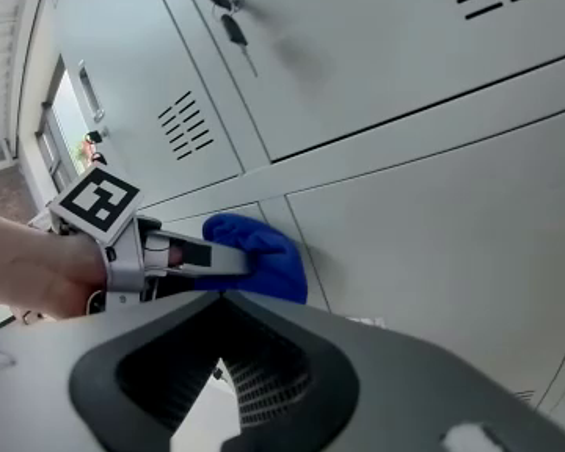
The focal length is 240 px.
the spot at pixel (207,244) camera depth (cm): 20.6
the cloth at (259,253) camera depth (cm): 22.4
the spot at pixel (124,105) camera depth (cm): 23.3
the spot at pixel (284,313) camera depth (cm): 9.4
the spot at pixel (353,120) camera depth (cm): 15.6
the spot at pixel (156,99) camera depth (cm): 21.0
